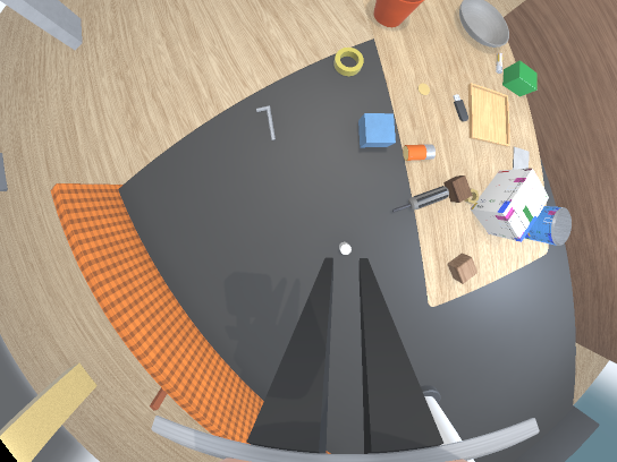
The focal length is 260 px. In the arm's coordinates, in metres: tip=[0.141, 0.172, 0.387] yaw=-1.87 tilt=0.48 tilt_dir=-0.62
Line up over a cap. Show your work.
Cap: at (345, 248)
Spot straight below the gripper: (317, 212)
Offset right in the image: about 0.042 m
Offset up in the image: about -0.055 m
Image right, in the arm's axes = (cos(yaw), sin(yaw)) = (cos(-1.87), sin(-1.87)) = (-0.295, -0.956)
Image up, in the arm's axes = (-sin(yaw), cos(yaw)) = (0.956, -0.295)
Move = offset right * image right + offset up * image up = 0.042 * (-0.295, -0.956) + (-0.055) * (0.956, -0.295) = (-0.065, -0.024) m
Target = tip + move = (0.141, 0.172) + (-0.065, -0.024) = (0.076, 0.148) m
Length of the move = sqrt((-0.065)^2 + (-0.024)^2) = 0.069 m
Already lined up (within 0.02 m)? 0.069 >= 0.02, so no
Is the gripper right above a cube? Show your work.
Cube: at (377, 130)
Spot straight below the gripper: (317, 212)
Offset right in the image: about 0.085 m
Offset up in the image: about 0.125 m
Image right, in the arm's axes = (cos(yaw), sin(yaw)) = (cos(-1.87), sin(-1.87)) = (-0.295, -0.956)
Image up, in the arm's axes = (-sin(yaw), cos(yaw)) = (0.956, -0.295)
Move = offset right * image right + offset up * image up = 0.085 * (-0.295, -0.956) + 0.125 * (0.956, -0.295) = (0.094, -0.118) m
Target = tip + move = (0.141, 0.172) + (0.094, -0.118) = (0.235, 0.054) m
Length of the move = sqrt(0.094^2 + (-0.118)^2) = 0.151 m
Lined up (within 0.02 m)? 0.151 >= 0.02, so no
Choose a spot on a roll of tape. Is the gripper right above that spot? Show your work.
Roll of tape: at (353, 56)
Spot straight below the gripper: (317, 212)
Offset right in the image: about 0.055 m
Offset up in the image: about 0.268 m
Image right, in the arm's axes = (cos(yaw), sin(yaw)) = (cos(-1.87), sin(-1.87)) = (-0.295, -0.956)
Image up, in the arm's axes = (-sin(yaw), cos(yaw)) = (0.956, -0.295)
Move = offset right * image right + offset up * image up = 0.055 * (-0.295, -0.956) + 0.268 * (0.956, -0.295) = (0.240, -0.132) m
Target = tip + move = (0.141, 0.172) + (0.240, -0.132) = (0.381, 0.040) m
Length of the move = sqrt(0.240^2 + (-0.132)^2) = 0.274 m
Lined up (within 0.02 m)? 0.274 >= 0.02, so no
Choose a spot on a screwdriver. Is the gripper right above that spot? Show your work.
Screwdriver: at (425, 198)
Spot straight below the gripper: (317, 212)
Offset right in the image: about 0.175 m
Offset up in the image: about 0.023 m
Image right, in the arm's axes = (cos(yaw), sin(yaw)) = (cos(-1.87), sin(-1.87)) = (-0.295, -0.956)
Image up, in the arm's axes = (-sin(yaw), cos(yaw)) = (0.956, -0.295)
Move = offset right * image right + offset up * image up = 0.175 * (-0.295, -0.956) + 0.023 * (0.956, -0.295) = (-0.030, -0.174) m
Target = tip + move = (0.141, 0.172) + (-0.030, -0.174) = (0.111, -0.002) m
Length of the move = sqrt((-0.030)^2 + (-0.174)^2) = 0.177 m
Lined up (within 0.02 m)? 0.177 >= 0.02, so no
